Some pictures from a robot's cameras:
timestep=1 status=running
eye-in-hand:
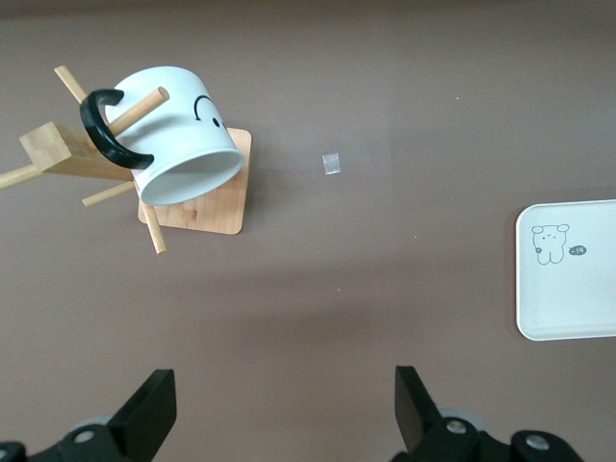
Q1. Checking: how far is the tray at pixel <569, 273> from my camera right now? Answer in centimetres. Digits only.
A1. 58.9

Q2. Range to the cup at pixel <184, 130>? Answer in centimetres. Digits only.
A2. 28.9

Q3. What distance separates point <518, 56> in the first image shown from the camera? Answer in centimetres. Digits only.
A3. 55.9

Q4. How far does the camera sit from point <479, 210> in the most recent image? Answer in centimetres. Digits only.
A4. 58.1

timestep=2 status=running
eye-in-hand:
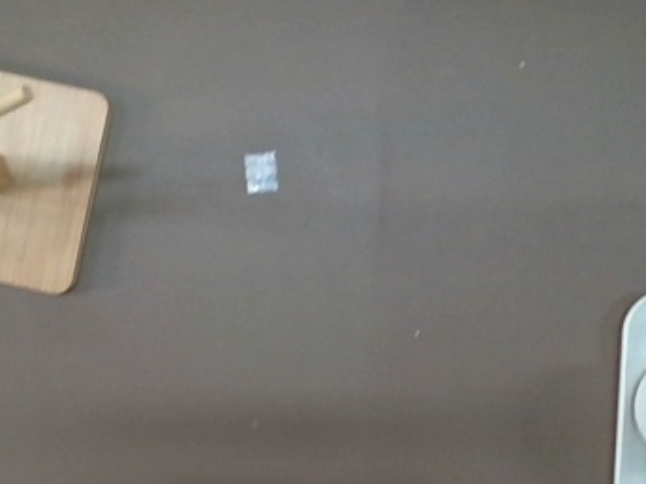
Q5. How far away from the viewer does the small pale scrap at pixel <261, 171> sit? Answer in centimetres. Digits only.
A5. 57.0

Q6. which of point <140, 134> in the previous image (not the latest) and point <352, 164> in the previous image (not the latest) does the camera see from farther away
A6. point <352, 164> in the previous image (not the latest)

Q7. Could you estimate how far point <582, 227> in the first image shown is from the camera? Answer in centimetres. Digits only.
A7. 58.2

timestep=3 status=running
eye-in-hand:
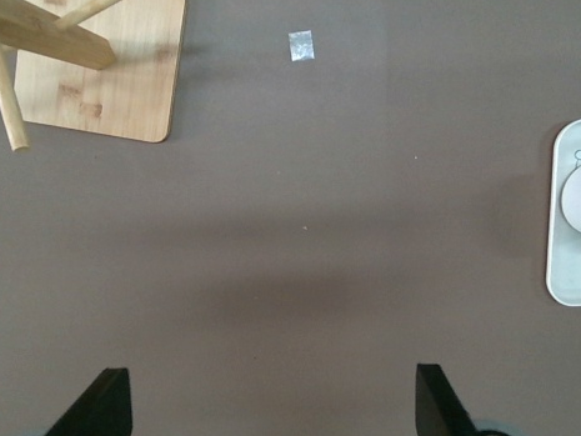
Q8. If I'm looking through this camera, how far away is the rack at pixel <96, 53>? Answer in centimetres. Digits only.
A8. 45.4

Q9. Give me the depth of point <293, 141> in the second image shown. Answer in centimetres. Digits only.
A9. 57.2

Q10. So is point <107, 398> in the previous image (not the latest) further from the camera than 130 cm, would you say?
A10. No.

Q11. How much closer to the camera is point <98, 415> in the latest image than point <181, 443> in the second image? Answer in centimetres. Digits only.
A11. 42.9

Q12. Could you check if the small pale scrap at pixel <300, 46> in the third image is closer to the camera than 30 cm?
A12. No.

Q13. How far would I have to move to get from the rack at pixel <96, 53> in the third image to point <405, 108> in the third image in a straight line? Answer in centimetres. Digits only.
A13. 31.8

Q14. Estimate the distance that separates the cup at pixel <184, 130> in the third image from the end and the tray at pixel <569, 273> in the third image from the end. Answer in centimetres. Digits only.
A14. 60.9

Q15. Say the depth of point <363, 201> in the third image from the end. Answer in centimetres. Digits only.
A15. 58.0

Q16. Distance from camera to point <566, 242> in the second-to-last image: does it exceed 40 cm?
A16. Yes.

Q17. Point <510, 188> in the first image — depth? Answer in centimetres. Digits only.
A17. 57.8

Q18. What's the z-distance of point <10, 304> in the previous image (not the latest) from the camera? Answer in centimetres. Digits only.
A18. 56.0

